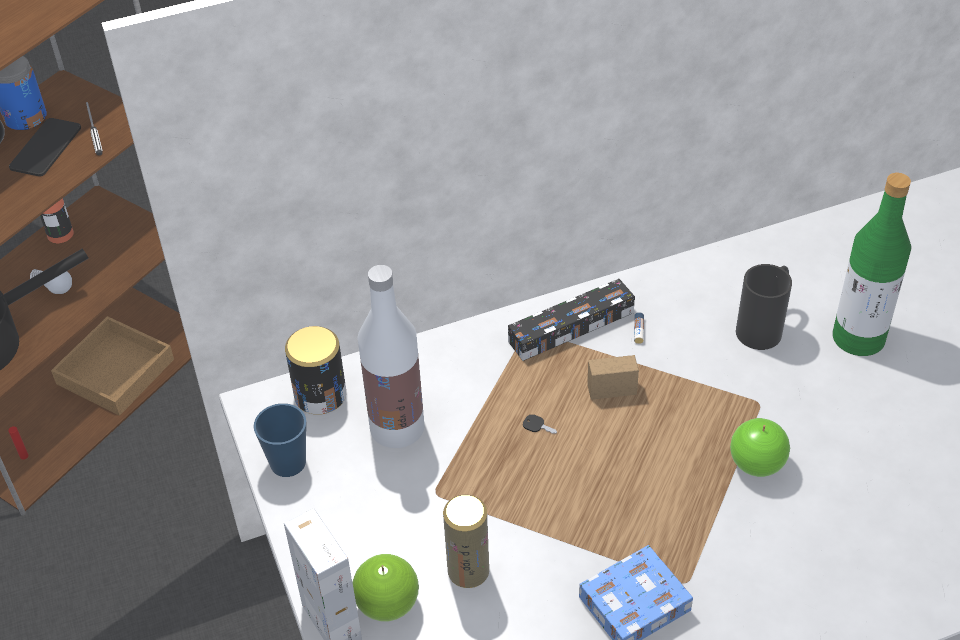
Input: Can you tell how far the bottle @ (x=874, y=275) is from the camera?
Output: Around 1.89 m
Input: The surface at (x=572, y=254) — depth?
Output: Around 2.47 m
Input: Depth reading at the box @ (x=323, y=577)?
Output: Around 1.58 m
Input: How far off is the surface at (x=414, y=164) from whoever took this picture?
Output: Around 2.18 m
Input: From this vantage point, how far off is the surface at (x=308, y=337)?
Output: Around 1.91 m
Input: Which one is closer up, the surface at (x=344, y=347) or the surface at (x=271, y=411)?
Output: The surface at (x=271, y=411)
